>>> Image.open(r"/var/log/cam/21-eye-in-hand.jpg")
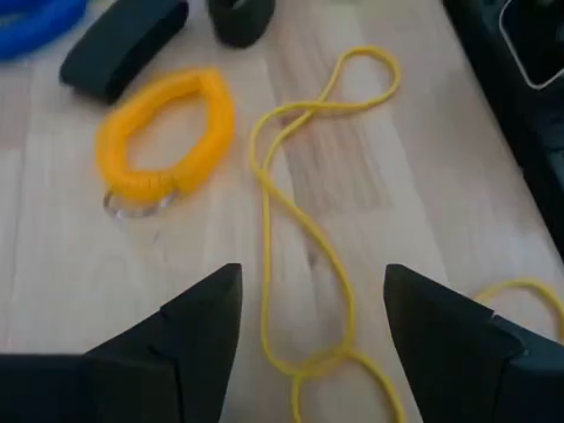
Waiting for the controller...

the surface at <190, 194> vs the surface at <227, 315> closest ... The surface at <227, 315>.
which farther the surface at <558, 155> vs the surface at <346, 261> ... The surface at <558, 155>.
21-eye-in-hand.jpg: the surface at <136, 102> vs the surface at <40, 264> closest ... The surface at <40, 264>.
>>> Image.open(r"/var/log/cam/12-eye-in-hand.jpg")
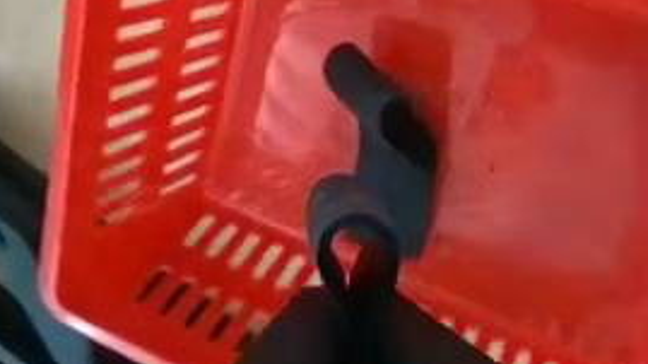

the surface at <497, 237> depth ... 0.199 meters.
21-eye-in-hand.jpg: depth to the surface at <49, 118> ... 0.143 meters.
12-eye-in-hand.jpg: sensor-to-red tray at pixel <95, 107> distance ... 0.163 meters.
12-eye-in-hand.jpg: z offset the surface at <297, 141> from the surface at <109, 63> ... 0.045 meters.
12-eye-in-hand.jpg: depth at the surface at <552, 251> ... 0.196 meters.
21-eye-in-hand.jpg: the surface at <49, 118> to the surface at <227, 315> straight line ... 0.112 meters.
